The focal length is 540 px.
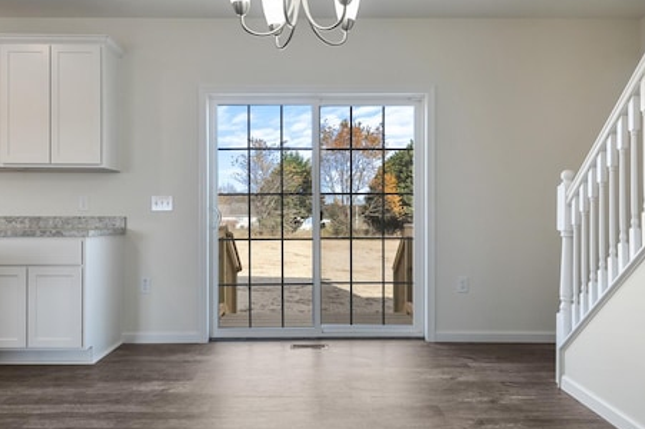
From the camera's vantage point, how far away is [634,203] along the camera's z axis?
2578 millimetres

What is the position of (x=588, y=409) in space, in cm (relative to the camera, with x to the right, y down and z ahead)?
(134, 99, 278)

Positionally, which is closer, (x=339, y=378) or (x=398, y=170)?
(x=339, y=378)

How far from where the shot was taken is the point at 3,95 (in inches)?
148

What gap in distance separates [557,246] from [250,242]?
2.39 meters

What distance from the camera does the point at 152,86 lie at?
4168 millimetres

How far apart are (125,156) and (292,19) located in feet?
7.68

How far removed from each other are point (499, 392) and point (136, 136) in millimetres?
3108

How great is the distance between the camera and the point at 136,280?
419cm

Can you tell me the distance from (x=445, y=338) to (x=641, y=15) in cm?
288

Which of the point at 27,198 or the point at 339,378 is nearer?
the point at 339,378

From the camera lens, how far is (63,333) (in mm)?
3536

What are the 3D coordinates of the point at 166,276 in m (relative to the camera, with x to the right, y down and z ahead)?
(-1.21, 0.48, 4.20)

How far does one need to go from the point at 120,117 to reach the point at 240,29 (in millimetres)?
1152

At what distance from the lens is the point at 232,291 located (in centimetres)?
438

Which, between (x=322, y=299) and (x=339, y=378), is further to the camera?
(x=322, y=299)

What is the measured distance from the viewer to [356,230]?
438cm

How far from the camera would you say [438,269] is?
13.9 feet

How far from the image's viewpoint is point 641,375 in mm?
2423

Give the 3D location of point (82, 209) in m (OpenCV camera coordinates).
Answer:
(-1.85, -0.04, 4.14)

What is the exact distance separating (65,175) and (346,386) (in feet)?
8.75
